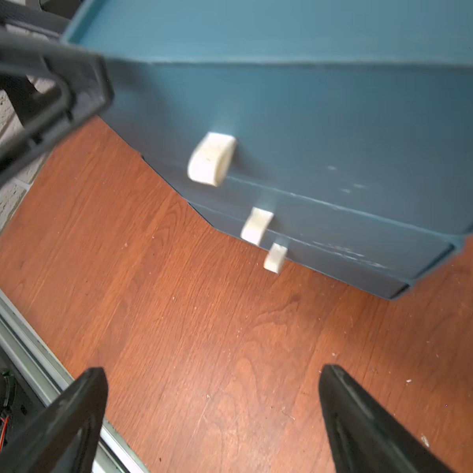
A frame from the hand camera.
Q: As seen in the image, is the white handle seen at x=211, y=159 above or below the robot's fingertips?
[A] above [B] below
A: [A]
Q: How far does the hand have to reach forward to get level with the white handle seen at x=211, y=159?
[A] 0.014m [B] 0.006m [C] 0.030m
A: [C]
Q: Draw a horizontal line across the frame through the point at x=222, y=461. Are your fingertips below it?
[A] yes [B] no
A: [B]
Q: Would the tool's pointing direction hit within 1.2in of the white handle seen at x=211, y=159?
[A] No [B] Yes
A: [A]
